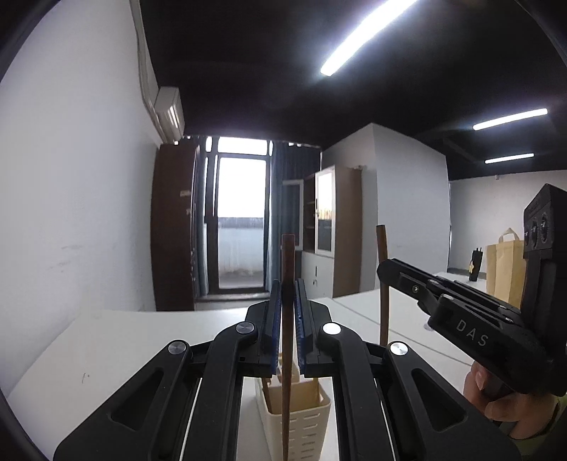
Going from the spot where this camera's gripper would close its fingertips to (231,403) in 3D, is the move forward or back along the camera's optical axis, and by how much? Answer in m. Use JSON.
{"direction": "back", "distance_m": 0.085}

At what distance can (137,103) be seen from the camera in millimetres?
1048

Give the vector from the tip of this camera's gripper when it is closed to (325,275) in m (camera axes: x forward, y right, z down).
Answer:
(2.250, 0.429, 0.434)

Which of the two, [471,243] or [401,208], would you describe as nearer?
[401,208]

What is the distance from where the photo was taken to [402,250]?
2.229 m

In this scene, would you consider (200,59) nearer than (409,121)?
Yes

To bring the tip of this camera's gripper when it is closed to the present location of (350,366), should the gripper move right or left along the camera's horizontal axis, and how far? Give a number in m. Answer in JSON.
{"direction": "right", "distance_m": 0.020}

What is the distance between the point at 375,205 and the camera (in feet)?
7.027

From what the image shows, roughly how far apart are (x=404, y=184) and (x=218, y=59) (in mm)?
2403

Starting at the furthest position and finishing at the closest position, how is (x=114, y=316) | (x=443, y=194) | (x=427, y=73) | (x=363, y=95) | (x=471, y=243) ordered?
(x=471, y=243)
(x=443, y=194)
(x=363, y=95)
(x=427, y=73)
(x=114, y=316)

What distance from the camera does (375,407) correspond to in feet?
0.132

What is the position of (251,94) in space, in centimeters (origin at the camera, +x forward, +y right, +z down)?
(215.6, -42.3, -164.2)

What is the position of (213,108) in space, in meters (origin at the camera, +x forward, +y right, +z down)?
(2.322, -0.945, -1.590)

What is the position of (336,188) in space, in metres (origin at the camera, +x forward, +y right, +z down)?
(2.222, 0.520, -0.476)

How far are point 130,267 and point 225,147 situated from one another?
2303 mm

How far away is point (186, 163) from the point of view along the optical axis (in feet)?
6.141

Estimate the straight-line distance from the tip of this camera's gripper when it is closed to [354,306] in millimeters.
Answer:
803

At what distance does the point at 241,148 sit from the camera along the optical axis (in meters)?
3.043

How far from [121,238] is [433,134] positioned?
3468mm

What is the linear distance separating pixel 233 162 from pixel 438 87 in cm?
296.0

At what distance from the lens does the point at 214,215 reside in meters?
2.971

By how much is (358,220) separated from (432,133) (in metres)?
1.627

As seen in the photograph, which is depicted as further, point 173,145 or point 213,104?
point 213,104

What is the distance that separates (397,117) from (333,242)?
2.000 m

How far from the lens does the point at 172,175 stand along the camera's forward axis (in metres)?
1.838

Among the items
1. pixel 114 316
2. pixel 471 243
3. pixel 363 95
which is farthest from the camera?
pixel 471 243

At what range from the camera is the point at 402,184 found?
2.205m
